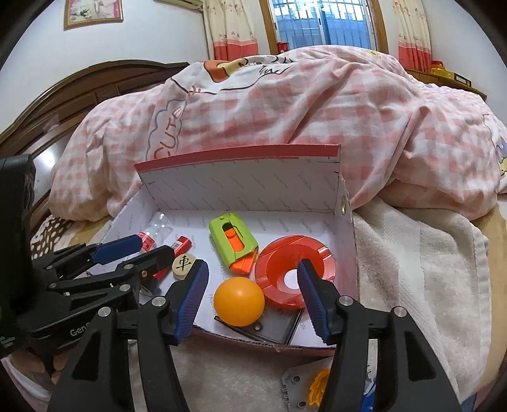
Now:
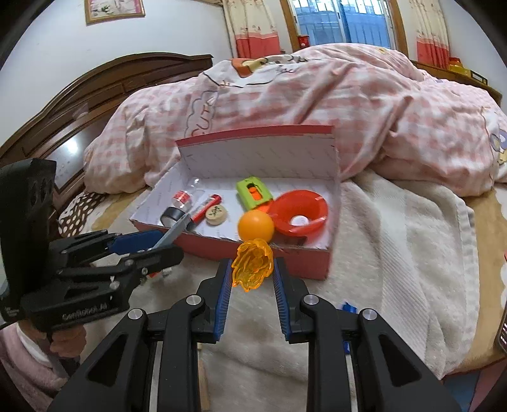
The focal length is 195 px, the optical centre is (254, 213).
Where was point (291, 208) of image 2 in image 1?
[283, 263]
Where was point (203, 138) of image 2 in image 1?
[166, 162]
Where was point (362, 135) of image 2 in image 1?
[371, 156]
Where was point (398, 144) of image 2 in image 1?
[414, 168]
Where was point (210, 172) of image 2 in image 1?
[177, 203]
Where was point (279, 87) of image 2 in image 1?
[263, 92]
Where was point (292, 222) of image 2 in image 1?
[285, 283]
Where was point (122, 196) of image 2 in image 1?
[87, 225]
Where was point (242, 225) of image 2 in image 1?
[220, 301]
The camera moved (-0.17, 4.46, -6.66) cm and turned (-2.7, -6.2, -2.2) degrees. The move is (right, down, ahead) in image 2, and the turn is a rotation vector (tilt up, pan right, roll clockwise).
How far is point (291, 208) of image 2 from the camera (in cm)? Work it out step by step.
In image 1: (283, 263)
Lens distortion: small
With the camera's turn undone = (283, 263) rotated by (2.7, 6.2, 2.2) degrees = (303, 256)
Disparity in y = 256 − 208 = 48 px
Pixels from centre = 256 − 213 = 43 px
Depth = (focal length × move down − pixels from centre × move ahead) ÷ disparity = (195 × 4.46 − 43 × (-6.66)) ÷ 48 = (869.7 − (-286.38)) ÷ 48 = 1156.08 ÷ 48 = 24.1 cm
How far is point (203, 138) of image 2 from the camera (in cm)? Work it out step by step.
In image 1: (166, 162)
Lens distortion: too large to triangulate
Estimated depth ≈ 30.4 cm
